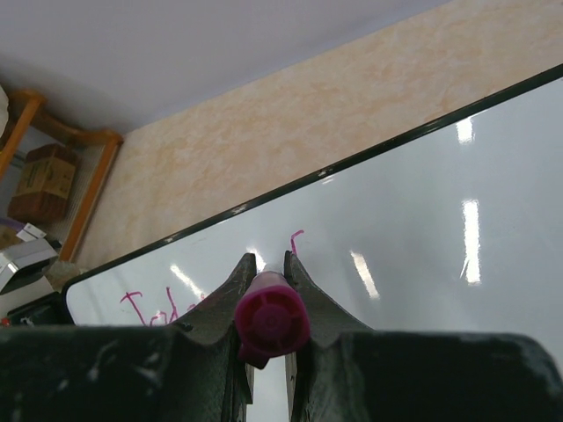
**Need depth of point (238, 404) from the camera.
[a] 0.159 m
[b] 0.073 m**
[b] 0.073 m

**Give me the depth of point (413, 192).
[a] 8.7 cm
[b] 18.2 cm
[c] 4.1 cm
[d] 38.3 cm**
[b] 18.2 cm

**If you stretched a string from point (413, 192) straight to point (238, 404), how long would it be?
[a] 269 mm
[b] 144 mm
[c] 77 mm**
[b] 144 mm

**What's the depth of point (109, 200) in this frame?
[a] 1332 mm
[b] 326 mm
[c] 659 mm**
[c] 659 mm

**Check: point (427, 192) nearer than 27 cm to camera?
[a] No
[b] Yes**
[b] Yes

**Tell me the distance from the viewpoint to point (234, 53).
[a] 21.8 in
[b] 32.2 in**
[a] 21.8 in

